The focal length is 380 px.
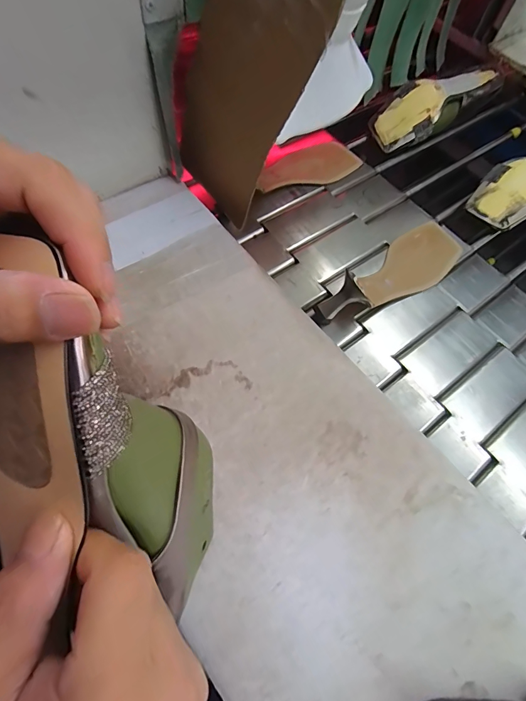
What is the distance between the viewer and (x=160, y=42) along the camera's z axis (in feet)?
1.14

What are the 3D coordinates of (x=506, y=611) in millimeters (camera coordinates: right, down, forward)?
(184, 197, 300)

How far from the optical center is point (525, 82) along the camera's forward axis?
71.1 cm

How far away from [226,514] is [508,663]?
0.748ft

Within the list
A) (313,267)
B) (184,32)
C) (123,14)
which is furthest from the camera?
(313,267)

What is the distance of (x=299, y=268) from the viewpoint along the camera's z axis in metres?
0.50

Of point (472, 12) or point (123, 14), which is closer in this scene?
point (123, 14)

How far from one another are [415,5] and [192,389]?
60.2cm

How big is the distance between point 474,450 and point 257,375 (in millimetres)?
247

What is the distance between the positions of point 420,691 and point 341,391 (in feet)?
0.72

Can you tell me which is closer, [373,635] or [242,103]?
[373,635]

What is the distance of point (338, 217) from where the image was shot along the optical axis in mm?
547

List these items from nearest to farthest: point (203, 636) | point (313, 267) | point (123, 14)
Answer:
point (203, 636) < point (123, 14) < point (313, 267)

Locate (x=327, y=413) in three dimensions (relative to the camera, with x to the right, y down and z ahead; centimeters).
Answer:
(5.9, 5.7, 35.6)

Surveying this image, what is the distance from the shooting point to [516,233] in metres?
0.84

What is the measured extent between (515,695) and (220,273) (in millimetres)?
414

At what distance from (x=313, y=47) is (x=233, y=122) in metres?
0.11

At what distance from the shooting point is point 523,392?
453 millimetres

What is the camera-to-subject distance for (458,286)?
1.686 ft

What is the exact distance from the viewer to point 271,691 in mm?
267

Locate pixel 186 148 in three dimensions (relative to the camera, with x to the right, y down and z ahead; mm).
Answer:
(-94, -247, 462)

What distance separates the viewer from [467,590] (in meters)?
0.30

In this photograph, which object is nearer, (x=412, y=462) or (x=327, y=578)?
(x=327, y=578)
